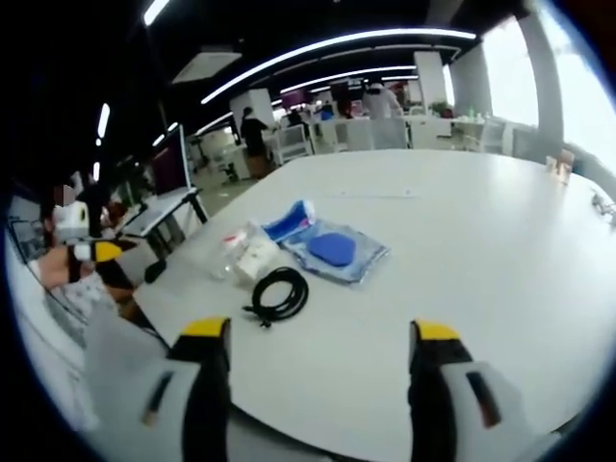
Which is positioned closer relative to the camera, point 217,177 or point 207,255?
point 207,255

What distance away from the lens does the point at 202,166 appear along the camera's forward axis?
4803mm

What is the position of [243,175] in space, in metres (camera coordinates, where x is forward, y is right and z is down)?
(4.172, -1.639, -1.306)

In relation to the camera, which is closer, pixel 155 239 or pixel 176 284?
pixel 176 284

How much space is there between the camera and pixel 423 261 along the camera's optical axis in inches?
12.60

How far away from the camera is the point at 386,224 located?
17.21 inches

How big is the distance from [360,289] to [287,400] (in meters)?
0.20

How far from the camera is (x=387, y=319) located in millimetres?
252

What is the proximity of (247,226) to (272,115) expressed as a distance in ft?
18.96

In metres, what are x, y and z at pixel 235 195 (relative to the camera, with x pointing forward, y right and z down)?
(3.352, -1.464, -0.681)

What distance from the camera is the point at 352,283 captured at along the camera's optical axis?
324 mm

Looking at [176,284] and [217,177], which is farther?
[217,177]

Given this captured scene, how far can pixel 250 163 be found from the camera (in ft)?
11.99

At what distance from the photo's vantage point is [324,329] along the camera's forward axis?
26.3cm

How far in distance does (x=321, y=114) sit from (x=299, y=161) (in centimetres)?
470.5

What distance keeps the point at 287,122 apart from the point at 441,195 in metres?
3.30

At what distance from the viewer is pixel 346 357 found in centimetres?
22.0
